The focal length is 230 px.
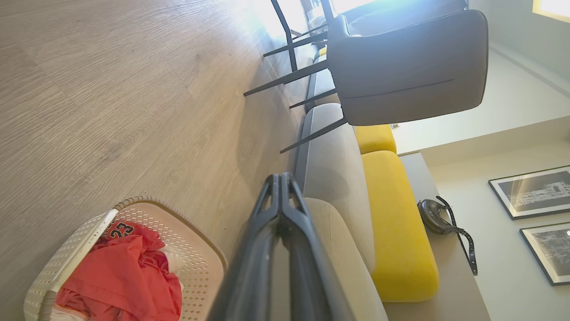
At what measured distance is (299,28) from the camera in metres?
2.430

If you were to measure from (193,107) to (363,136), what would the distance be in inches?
69.88

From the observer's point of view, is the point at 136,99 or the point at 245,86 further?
the point at 245,86

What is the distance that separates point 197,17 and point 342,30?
2.100 ft

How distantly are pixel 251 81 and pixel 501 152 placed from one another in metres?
2.846

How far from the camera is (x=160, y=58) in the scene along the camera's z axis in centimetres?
66.3

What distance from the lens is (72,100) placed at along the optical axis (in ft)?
1.421

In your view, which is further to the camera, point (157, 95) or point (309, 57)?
point (309, 57)

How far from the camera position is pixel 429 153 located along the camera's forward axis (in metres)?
2.377

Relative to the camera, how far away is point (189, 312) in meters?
0.468

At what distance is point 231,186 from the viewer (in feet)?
2.735

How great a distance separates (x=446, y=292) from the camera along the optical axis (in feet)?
4.504

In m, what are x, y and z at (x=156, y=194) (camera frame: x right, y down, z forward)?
(-0.316, 0.083, 0.555)

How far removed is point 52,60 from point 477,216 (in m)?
2.958

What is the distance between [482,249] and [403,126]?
1.404m

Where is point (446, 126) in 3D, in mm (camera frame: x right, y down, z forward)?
(1745, -372, 2374)

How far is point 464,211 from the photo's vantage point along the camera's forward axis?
2193 mm

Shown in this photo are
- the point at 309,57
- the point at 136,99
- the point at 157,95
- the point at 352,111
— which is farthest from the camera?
the point at 309,57

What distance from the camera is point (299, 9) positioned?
104.48 inches

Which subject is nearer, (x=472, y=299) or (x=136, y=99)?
(x=136, y=99)

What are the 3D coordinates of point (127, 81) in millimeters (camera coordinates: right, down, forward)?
(-399, -200, 554)

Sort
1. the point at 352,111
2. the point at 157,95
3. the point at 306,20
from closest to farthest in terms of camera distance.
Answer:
the point at 157,95 → the point at 352,111 → the point at 306,20

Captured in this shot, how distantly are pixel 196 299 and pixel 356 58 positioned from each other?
957 millimetres
